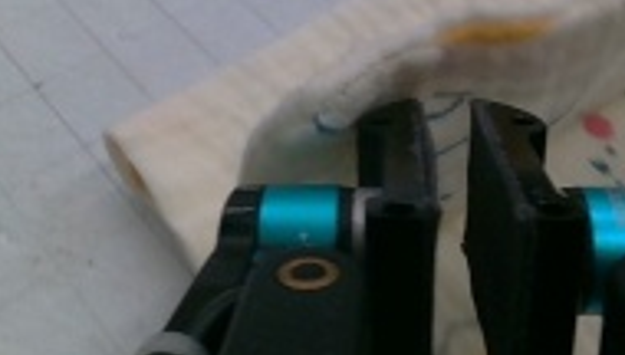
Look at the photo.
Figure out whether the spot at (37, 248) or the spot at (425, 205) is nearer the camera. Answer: The spot at (425, 205)
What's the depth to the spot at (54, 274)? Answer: 15.4 centimeters
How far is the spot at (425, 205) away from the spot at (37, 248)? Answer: 10.5 centimeters
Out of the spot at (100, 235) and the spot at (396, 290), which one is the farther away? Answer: The spot at (100, 235)
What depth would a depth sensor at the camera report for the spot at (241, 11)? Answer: 19.9 centimeters
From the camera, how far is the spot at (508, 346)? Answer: 8.2 centimeters
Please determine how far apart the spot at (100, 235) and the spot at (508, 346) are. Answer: 10.3 centimeters
